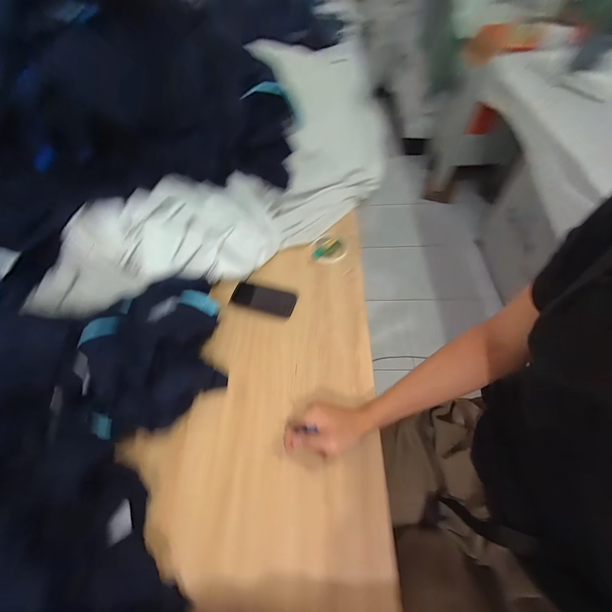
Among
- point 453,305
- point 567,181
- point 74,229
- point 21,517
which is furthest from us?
point 453,305

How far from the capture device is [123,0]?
55.1cm

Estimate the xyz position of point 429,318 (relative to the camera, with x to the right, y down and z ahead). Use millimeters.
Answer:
(662, 65, 1549)

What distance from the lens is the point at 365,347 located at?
617 mm

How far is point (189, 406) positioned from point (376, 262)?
1.411 metres

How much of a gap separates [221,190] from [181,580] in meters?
0.745

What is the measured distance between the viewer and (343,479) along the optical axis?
1.720 ft

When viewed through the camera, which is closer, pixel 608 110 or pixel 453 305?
pixel 608 110

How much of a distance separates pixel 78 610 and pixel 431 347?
1448mm

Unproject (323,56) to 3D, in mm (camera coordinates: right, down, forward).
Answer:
(81, -1155, 1337)

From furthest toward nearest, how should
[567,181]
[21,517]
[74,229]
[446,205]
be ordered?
1. [446,205]
2. [567,181]
3. [74,229]
4. [21,517]

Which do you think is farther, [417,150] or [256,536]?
[417,150]

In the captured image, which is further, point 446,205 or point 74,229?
point 446,205

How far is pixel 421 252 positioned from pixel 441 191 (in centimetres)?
63.8

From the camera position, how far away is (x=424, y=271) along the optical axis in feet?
5.590

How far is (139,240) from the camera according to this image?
2.147ft

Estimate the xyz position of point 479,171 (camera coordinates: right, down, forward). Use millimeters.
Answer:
(1235, -958, 2056)

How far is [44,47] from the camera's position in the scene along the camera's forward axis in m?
0.641

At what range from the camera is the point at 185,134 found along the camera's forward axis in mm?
801

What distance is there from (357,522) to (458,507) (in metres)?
0.159

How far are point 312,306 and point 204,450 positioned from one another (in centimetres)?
36.6

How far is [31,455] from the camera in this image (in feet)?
1.227

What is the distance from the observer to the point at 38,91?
47.6cm
